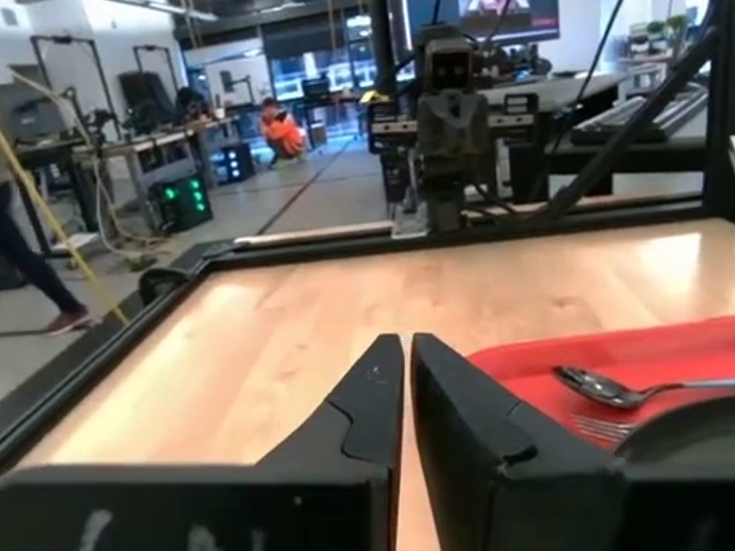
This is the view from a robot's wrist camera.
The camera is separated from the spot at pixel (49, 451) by 0.42 m.
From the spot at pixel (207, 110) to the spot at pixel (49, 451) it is 5.59 m.
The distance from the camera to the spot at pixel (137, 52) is 5.31 m.
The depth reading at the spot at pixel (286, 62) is 5.43 m.
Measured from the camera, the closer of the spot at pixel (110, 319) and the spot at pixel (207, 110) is the spot at pixel (110, 319).
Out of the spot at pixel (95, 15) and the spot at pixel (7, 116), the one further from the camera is the spot at pixel (95, 15).
